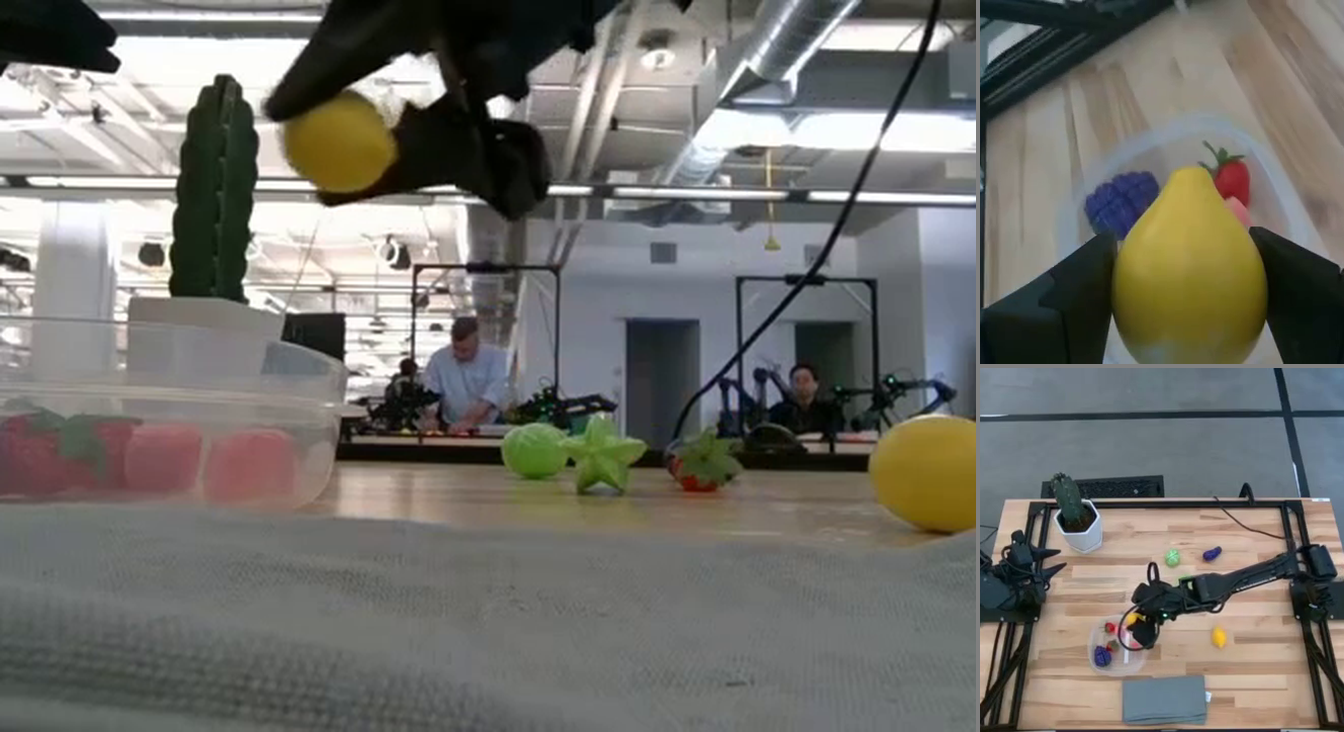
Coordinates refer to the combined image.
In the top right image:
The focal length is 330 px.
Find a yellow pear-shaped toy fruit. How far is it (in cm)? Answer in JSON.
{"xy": [1188, 265], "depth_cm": 8.0}
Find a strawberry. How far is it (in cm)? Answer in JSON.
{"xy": [1233, 177], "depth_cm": 23.1}
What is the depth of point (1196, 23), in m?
0.347
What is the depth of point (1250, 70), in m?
0.296
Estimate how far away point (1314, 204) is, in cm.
23.1
